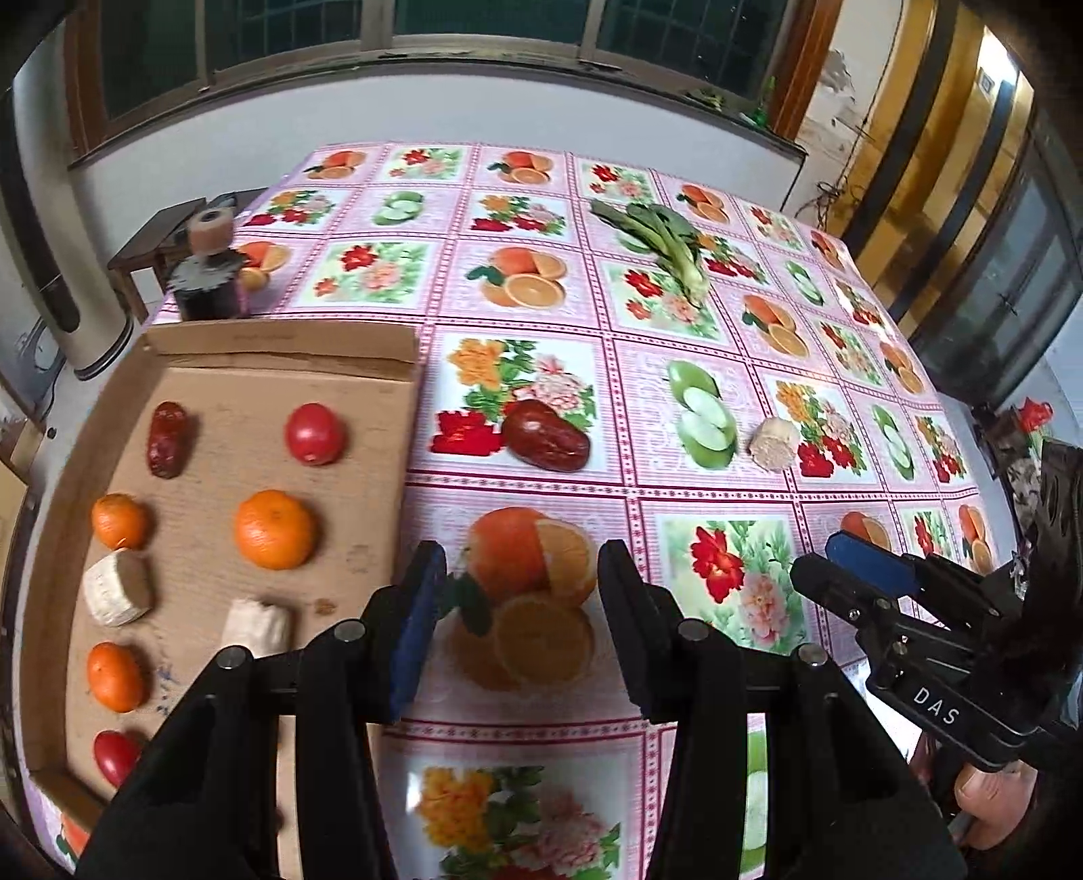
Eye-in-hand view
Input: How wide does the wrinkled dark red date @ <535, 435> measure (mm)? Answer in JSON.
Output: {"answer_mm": 28}
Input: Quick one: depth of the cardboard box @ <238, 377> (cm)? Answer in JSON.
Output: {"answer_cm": 22.1}
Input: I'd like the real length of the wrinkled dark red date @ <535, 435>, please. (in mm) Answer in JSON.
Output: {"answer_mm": 47}
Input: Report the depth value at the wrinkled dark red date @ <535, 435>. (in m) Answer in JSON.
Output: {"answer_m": 0.205}
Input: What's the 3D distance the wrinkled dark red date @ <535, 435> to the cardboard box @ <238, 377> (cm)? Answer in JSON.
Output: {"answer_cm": 19.2}
